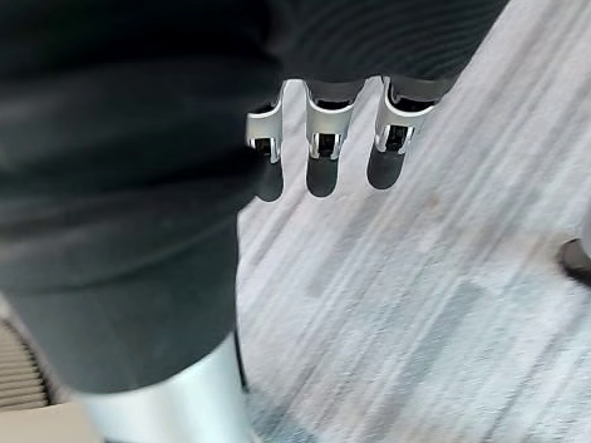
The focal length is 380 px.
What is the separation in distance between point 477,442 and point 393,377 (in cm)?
12.3

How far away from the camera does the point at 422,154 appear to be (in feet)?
1.883

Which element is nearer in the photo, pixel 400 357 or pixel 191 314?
pixel 191 314

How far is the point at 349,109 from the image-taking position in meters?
0.151

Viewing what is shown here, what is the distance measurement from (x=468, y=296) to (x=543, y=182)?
0.185 m

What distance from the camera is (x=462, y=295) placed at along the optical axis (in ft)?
1.709

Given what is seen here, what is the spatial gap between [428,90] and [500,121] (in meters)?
0.512

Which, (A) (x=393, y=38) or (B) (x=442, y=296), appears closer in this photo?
(A) (x=393, y=38)

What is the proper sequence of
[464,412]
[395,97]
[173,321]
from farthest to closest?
[464,412] → [395,97] → [173,321]

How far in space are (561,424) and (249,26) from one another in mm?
589

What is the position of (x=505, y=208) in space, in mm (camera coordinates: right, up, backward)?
(289, 17, -524)

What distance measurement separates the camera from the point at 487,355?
497mm

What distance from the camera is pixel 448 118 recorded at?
1.875 feet

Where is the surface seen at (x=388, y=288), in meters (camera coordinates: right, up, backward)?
(0.135, -0.097, -0.553)

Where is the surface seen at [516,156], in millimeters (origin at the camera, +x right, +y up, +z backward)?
(309, 91, -531)

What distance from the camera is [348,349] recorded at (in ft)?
1.813

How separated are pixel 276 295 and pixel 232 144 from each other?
1.834 ft

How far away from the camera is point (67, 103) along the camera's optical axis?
44mm

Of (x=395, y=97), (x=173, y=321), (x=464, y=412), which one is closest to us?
(x=173, y=321)

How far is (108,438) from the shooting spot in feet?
0.222

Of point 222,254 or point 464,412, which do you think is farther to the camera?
point 464,412

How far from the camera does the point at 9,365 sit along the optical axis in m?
0.755

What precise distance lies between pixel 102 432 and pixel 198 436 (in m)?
0.017
